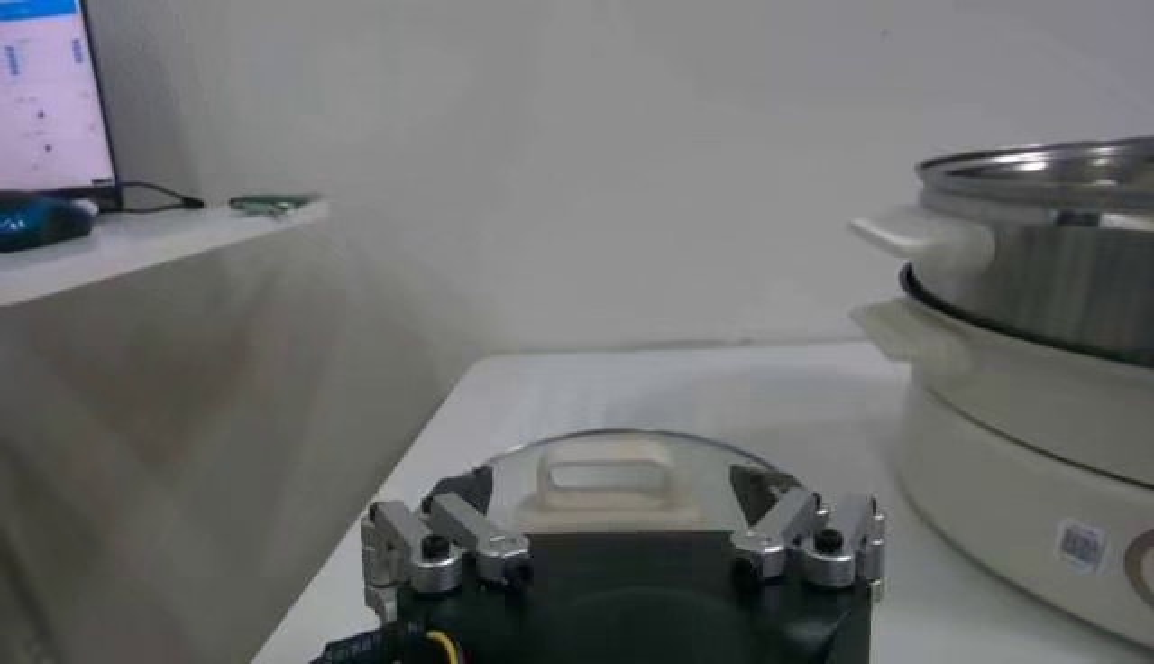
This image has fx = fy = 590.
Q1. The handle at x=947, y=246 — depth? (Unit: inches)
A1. 11.8 in

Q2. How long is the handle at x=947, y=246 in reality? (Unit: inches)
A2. 3.0 in

